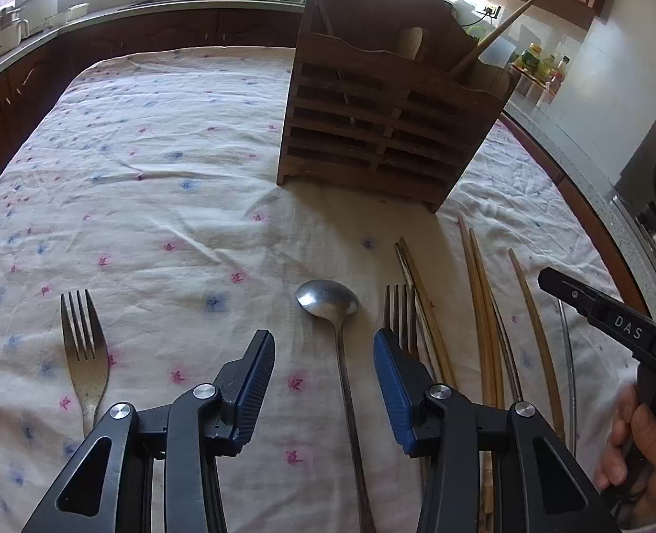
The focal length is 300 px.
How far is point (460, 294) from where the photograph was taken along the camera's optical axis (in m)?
0.20

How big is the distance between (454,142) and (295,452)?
219 mm

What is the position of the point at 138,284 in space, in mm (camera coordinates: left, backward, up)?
(107, -143, -11)

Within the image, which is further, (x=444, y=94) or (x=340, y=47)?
(x=444, y=94)

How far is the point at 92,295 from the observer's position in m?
0.13

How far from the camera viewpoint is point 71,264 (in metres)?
0.13

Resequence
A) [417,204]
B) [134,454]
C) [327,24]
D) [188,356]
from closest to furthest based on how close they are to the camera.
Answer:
1. [134,454]
2. [188,356]
3. [327,24]
4. [417,204]

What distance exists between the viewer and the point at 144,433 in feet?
0.20

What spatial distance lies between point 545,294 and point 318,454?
0.25 meters

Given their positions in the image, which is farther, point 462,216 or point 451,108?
point 462,216

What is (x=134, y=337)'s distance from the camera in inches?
4.97

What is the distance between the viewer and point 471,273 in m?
0.21

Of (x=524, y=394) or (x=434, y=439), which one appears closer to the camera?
(x=434, y=439)

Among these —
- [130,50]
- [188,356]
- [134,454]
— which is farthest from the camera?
[130,50]

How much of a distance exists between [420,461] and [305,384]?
76mm

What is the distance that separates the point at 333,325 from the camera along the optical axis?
0.16 metres

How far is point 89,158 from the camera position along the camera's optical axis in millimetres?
186

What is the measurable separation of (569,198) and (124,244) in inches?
26.66

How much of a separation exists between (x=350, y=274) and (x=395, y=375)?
3.98 inches

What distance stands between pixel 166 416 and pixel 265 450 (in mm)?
64

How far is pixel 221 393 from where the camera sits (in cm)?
7.8

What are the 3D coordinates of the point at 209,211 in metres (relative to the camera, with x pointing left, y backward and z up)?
(0.079, -0.185, 0.037)

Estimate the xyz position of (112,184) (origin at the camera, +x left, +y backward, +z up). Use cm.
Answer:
(16.6, -17.7, 6.2)
